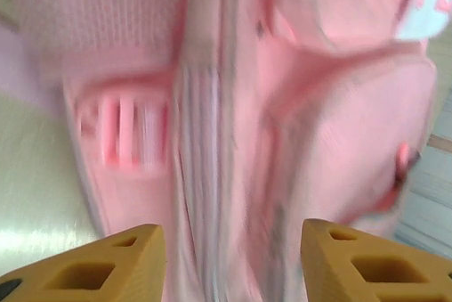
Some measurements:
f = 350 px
[request] Please report the left/right offset of the pink student bag located at (199, 151) from the gripper.
[reply] 11mm to the left
[request] Teleop check — nudging the hand 20mm forward, would it still be short of the pink student bag located at (199, 151)? Return a boolean.
[reply] true
[request] In the wrist-mounted camera's picture, how far above or below the tool's aim does the pink student bag located at (199, 151) appear?
[reply] 3mm up
